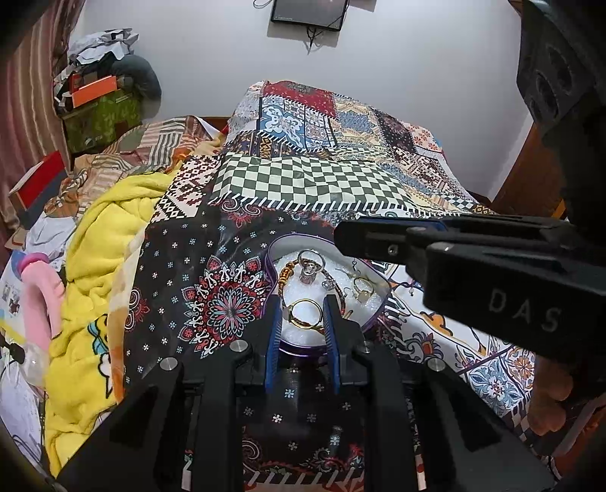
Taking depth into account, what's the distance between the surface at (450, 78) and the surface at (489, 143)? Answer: 744 mm
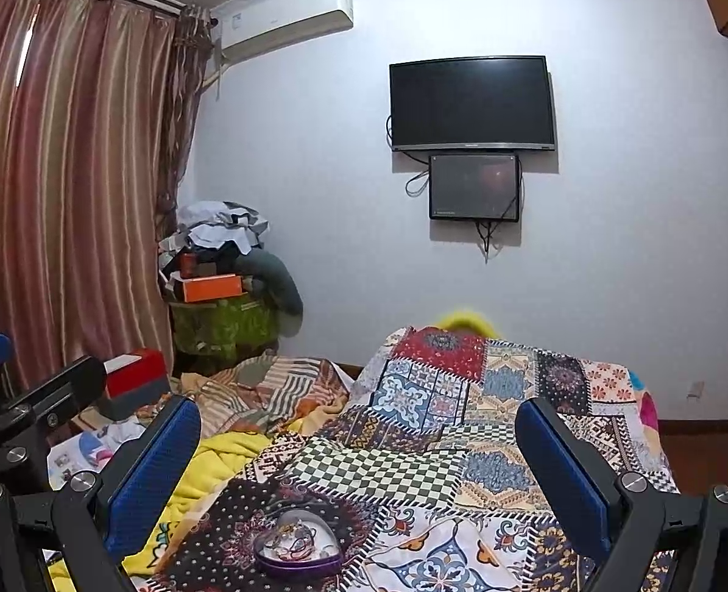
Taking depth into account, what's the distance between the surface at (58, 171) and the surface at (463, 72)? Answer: 1967 mm
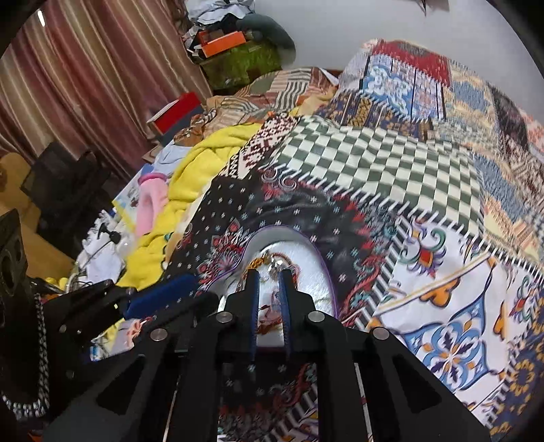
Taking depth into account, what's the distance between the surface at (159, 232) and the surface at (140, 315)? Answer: 292 mm
